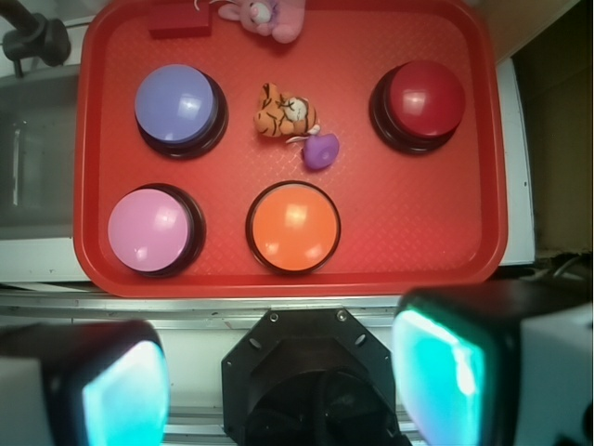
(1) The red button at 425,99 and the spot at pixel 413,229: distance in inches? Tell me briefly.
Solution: Straight-line distance, the red button at 425,99 to the spot at pixel 413,229: 4.6 inches.
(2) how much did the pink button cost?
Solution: i can't tell what it cost from a photo.
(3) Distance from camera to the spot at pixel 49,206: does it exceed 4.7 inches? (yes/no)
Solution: yes
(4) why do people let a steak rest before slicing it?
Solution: resting helps the meat hold onto its juices when you cut it.
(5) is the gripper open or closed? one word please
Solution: open
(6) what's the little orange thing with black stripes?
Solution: it looks like a small toy tiger.
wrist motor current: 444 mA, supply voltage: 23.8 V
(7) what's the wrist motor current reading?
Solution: 444 mA
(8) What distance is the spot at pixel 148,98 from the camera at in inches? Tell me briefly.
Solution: The camera sees the spot at pixel 148,98 at a depth of 10.3 inches.
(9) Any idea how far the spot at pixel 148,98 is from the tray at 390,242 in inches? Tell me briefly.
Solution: As the crow flies, the spot at pixel 148,98 to the tray at 390,242 is 10.0 inches.
